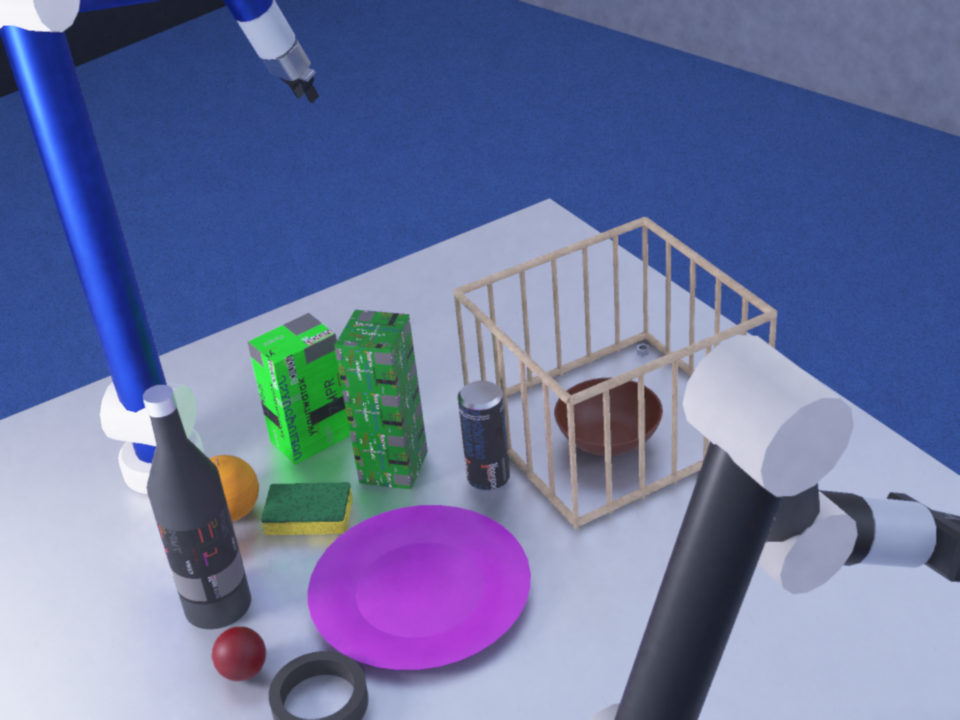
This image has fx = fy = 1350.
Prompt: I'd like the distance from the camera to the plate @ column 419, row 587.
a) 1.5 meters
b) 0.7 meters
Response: a

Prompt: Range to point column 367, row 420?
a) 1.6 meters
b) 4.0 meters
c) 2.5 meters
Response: a

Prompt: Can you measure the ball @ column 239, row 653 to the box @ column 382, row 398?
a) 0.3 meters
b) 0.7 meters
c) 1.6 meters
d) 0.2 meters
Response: a

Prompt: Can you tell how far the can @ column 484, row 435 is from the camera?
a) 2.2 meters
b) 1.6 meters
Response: b

